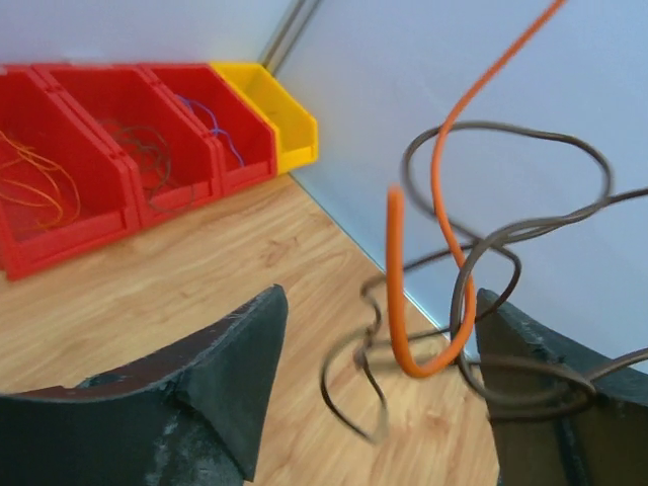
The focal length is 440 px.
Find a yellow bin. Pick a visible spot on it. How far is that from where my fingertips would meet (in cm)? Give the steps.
Where the fingertips would meet: at (379, 298), depth ≈ 14.9 cm
Yellow bin: at (248, 78), depth ≈ 71.2 cm
Ahead = object depth - fingertip depth = 71.2 - 14.9 = 56.3 cm
Right of the fingertips ≈ -21.9 cm
Down from the fingertips ≈ -29.3 cm
Straight-line distance = √(ahead² + right² + down²) = √(56.3² + (-21.9)² + (-29.3)²) = 67.1 cm
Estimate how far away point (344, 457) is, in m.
0.464
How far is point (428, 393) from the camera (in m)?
0.609
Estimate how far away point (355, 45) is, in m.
0.684
